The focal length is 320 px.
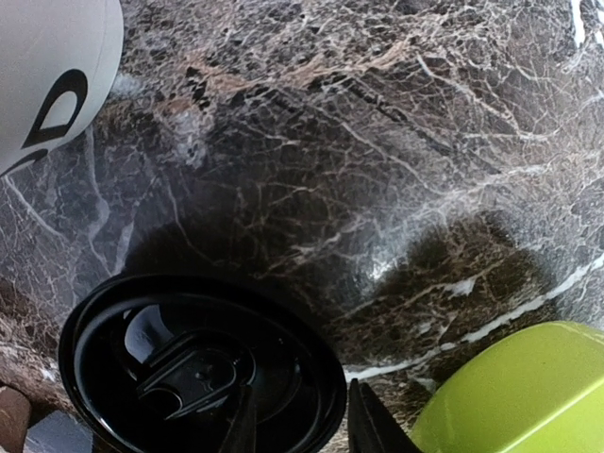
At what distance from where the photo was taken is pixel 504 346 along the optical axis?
8.6cm

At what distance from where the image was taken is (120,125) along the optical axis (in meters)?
0.08

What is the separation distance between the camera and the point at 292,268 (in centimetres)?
9.3

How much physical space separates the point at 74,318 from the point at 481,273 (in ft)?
0.42

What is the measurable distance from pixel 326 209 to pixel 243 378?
0.06 meters

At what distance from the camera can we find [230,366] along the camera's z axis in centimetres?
9.7

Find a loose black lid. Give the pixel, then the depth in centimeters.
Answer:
(196, 366), 9.6 centimeters

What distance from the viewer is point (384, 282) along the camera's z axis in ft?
0.31

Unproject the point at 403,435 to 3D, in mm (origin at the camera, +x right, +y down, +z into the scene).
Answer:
(25, 48, 61)

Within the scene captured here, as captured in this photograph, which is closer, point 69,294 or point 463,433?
point 463,433

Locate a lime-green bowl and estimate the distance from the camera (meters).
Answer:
[528,396], 0.060 meters

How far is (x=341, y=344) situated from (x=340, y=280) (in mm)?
25

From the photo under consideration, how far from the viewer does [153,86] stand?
7.5cm

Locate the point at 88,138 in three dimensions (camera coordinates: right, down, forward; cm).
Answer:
(-6.0, -2.6, 7.9)

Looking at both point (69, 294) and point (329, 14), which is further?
point (69, 294)

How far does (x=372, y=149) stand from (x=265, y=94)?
0.03m

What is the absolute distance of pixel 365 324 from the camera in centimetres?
10.0

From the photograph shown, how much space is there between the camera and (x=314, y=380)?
89 millimetres
